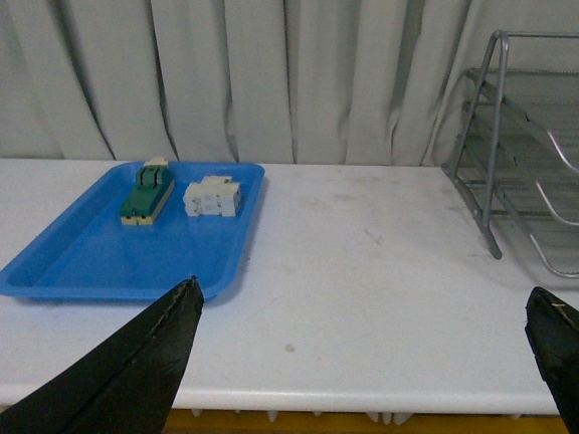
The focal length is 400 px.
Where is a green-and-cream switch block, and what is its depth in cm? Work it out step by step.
Location: (147, 196)
Edges: (133, 188), (165, 203)
Span in pixels = √((165 - 133)² + (203 - 188)²) = 35 px
True span ≈ 5.2 cm
Depth = focal length · true span / span in pixels = 400 · 5.2 / 35 = 59.4 cm
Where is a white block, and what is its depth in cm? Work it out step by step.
Location: (212, 198)
Edges: (184, 195), (240, 196)
Span in pixels = √((240 - 184)² + (196 - 195)²) = 56 px
True span ≈ 8.0 cm
Depth = focal length · true span / span in pixels = 400 · 8.0 / 56 = 57.1 cm
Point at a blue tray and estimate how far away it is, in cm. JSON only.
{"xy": [91, 254], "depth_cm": 51.5}
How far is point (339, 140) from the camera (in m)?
0.72
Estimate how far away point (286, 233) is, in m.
0.56
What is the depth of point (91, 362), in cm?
7.0
